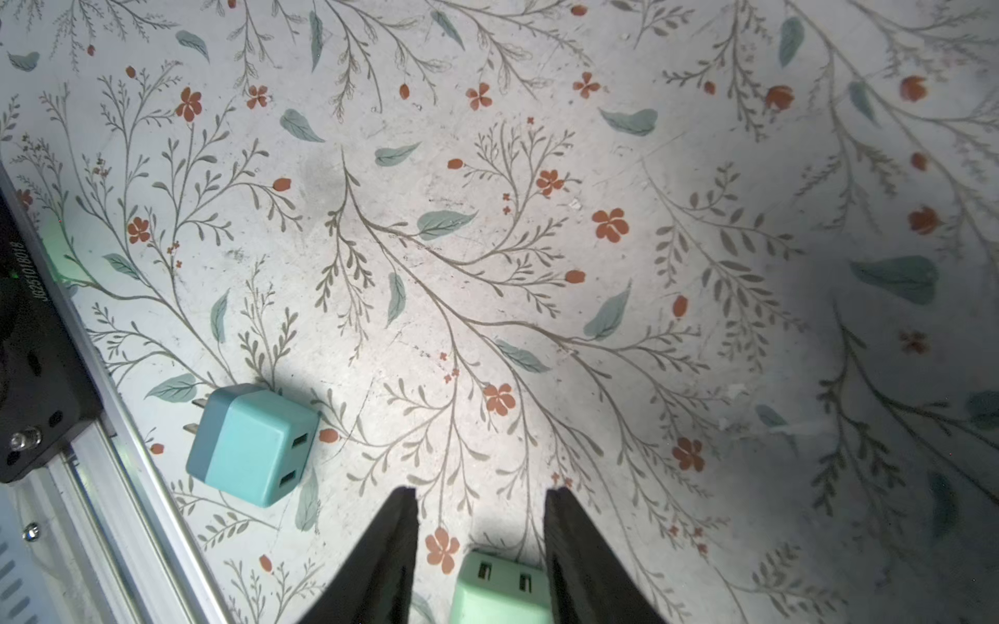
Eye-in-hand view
* **gripper advance needed to reach the pastel blue cube-shaped plug located at [247, 458]:** 52mm
